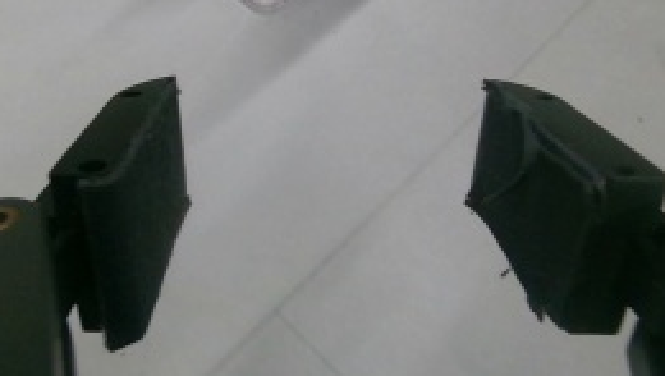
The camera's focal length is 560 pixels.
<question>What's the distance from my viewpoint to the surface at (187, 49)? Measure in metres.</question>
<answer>around 0.216 m</answer>
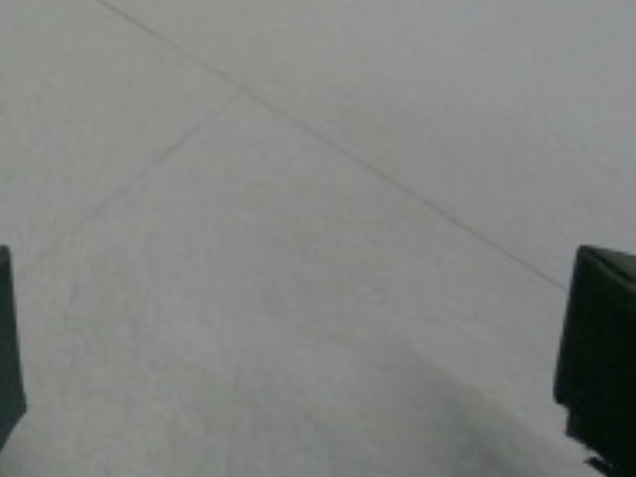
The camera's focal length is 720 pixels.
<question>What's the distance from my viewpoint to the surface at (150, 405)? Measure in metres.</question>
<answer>around 0.126 m</answer>
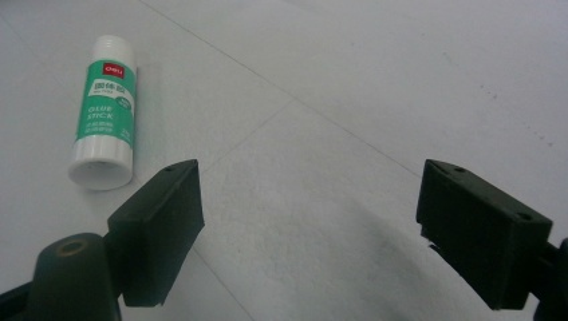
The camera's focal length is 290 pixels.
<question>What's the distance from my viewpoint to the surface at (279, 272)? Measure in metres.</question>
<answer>around 0.118 m</answer>
